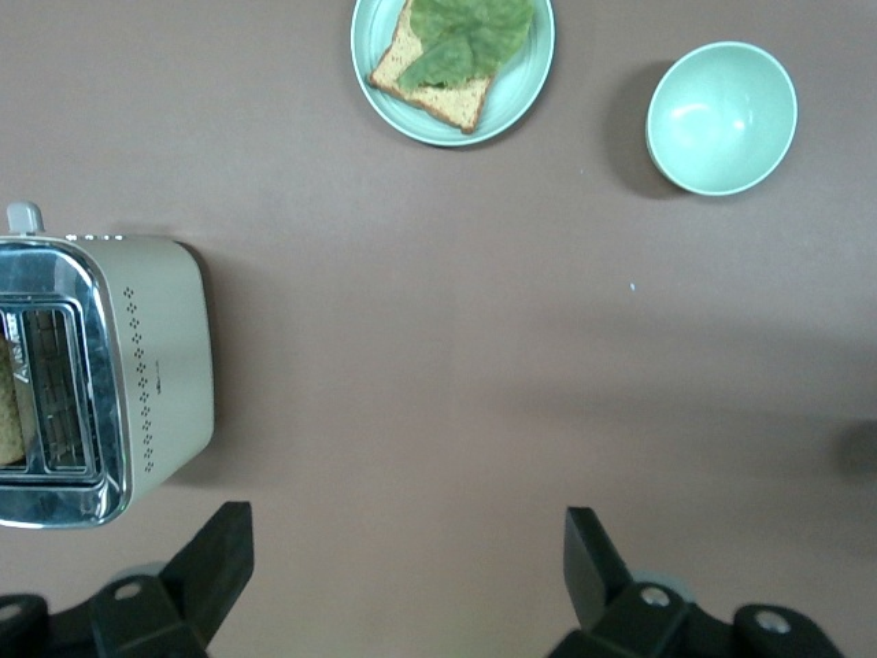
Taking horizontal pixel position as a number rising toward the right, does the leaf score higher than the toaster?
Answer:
yes
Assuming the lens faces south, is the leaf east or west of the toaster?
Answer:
west
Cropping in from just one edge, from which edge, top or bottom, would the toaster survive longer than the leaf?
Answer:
top
